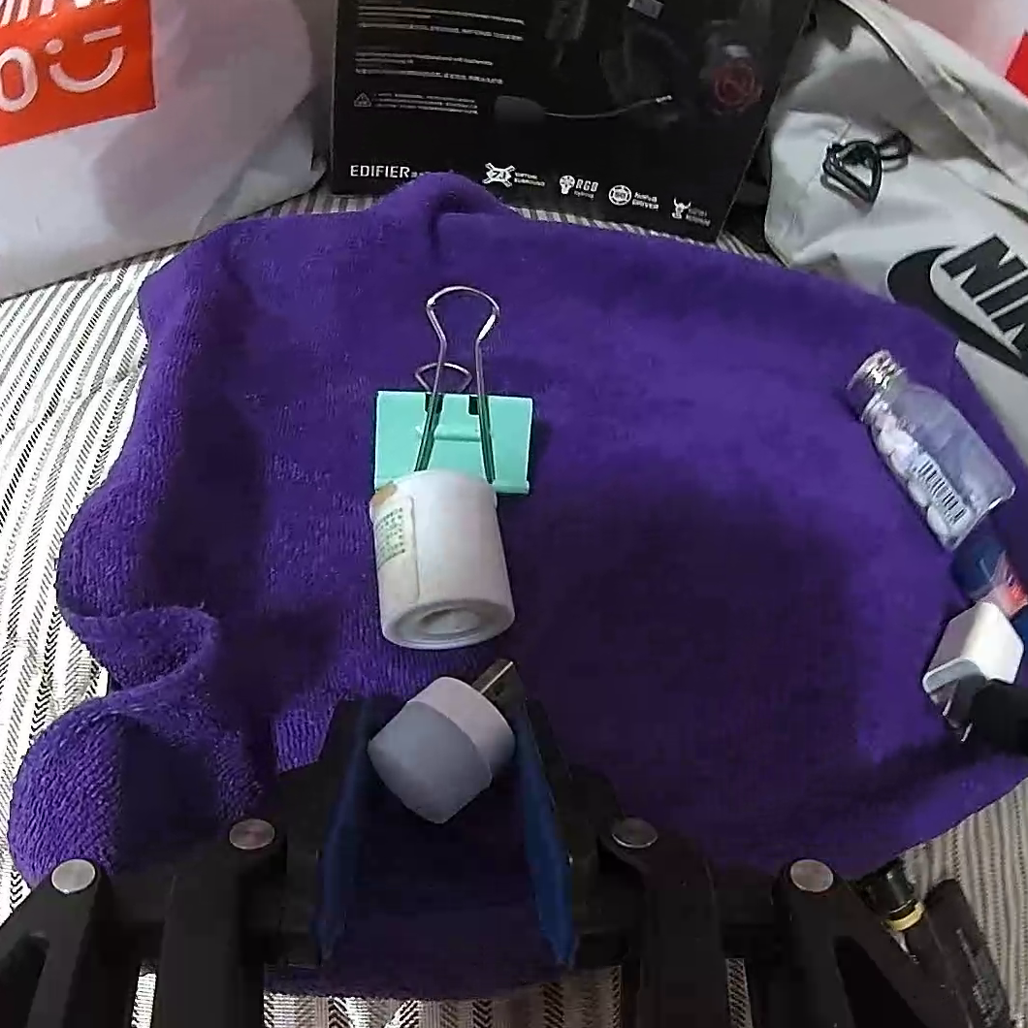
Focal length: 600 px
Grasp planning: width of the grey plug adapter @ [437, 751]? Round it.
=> 0.02 m
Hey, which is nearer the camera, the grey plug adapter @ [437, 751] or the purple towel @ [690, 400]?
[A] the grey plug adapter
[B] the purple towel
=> [A]
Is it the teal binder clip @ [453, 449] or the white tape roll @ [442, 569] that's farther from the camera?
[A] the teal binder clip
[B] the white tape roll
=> [A]
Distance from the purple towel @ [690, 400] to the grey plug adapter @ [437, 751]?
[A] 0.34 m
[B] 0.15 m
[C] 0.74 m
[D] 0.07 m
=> [B]
